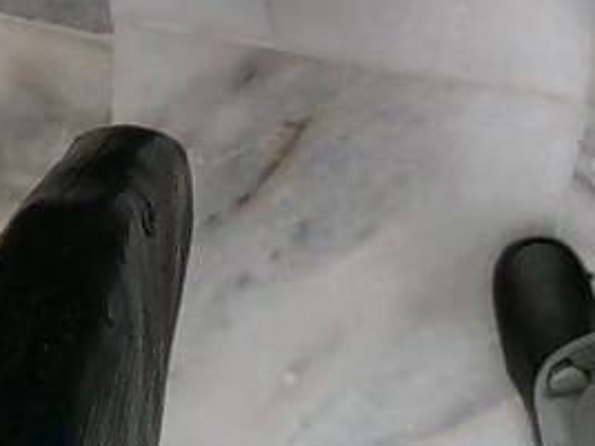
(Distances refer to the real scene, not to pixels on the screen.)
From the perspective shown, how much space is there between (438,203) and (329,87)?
11.1 centimetres

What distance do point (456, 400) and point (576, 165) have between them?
18.1cm

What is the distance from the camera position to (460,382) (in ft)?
2.092

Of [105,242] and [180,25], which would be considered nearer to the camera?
[105,242]

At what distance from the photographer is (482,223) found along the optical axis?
62.7 centimetres

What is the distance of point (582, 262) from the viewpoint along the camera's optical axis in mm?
617

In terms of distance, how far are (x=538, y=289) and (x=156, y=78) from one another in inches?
11.97

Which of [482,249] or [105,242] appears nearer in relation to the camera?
[105,242]

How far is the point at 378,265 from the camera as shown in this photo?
0.640 meters

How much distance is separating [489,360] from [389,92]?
0.197 meters

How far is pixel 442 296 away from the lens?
0.635m

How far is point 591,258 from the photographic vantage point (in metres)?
0.618

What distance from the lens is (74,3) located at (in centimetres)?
66.2

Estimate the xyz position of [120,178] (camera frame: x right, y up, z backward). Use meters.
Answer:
(-0.016, 0.004, -0.083)

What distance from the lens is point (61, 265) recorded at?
70 millimetres

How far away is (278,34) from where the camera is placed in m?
0.638

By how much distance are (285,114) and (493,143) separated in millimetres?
147

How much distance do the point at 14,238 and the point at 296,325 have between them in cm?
58.3

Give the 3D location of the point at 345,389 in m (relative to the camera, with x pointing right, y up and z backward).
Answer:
(0.034, -0.114, -0.650)

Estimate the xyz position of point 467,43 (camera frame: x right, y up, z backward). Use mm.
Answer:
(119, 125, -618)

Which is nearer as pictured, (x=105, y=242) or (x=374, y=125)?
(x=105, y=242)
